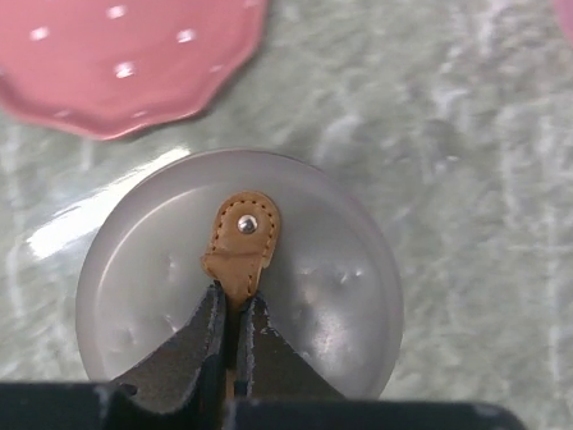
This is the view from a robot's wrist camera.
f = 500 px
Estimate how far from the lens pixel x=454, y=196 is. 33 centimeters.
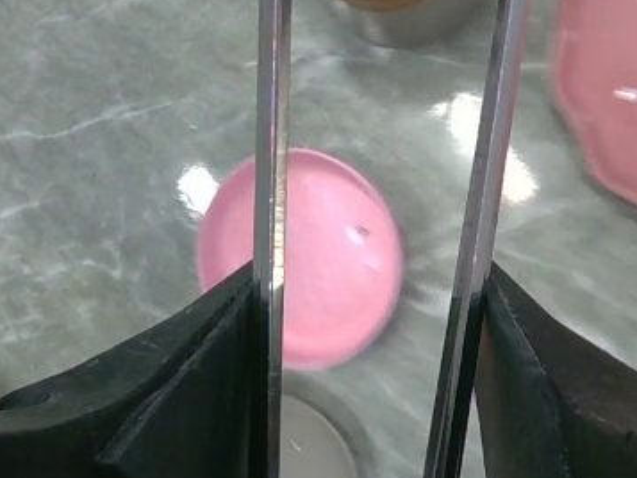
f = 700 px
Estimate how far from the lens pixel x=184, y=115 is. 41 centimeters.
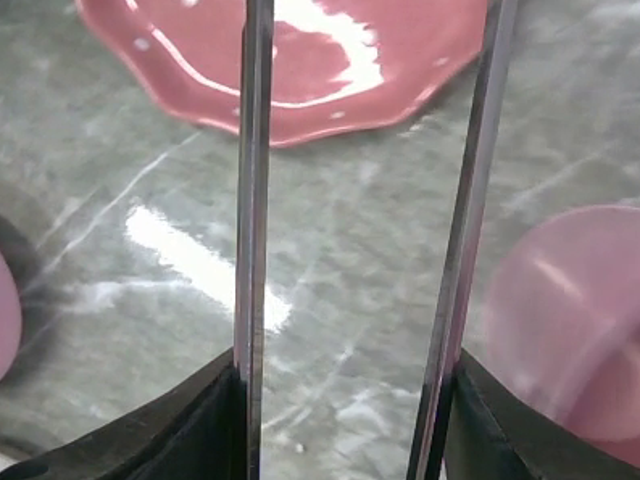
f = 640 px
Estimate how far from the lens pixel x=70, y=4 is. 30 centimeters.
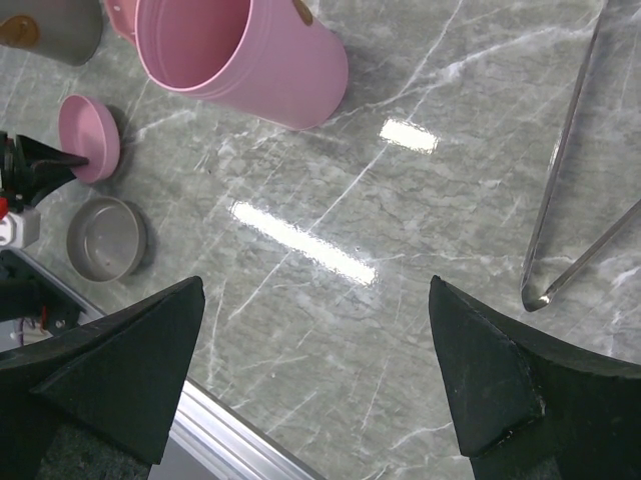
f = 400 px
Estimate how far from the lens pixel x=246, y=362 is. 46 centimeters.
